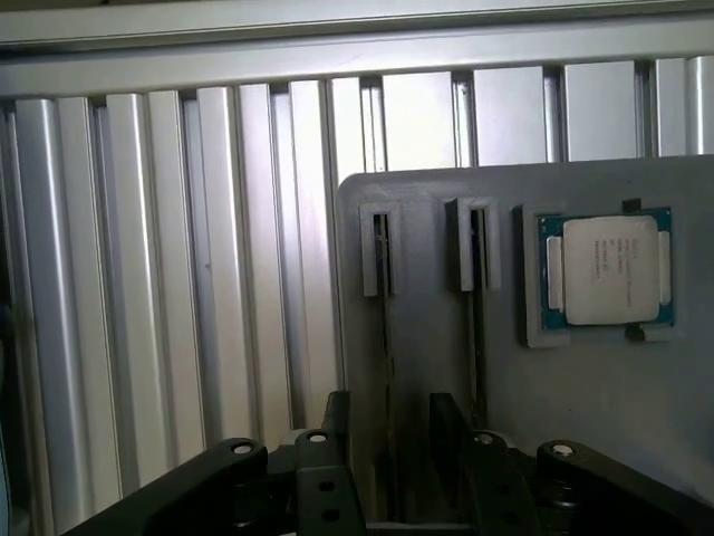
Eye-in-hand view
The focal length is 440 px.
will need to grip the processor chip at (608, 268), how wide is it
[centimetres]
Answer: approx. 3.8 cm
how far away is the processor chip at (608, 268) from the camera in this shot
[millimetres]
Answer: approx. 171 mm
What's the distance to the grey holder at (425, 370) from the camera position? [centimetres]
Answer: approx. 18.6 cm
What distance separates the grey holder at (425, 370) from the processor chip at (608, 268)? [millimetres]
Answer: approx. 83 mm
